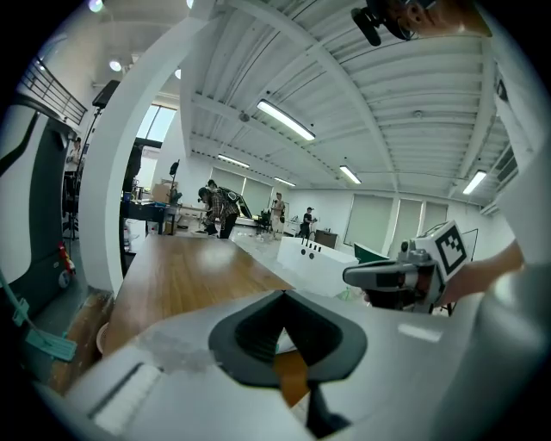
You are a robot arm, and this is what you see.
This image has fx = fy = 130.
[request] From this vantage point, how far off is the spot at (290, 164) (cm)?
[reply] 432.9 cm
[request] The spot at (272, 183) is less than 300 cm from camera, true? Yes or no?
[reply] No
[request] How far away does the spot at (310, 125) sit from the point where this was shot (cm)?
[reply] 216.8 cm
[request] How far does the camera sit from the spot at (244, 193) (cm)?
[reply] 499.1 cm
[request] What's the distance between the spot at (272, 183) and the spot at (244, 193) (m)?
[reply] 1.192 m
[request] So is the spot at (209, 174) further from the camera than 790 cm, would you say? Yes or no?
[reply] No
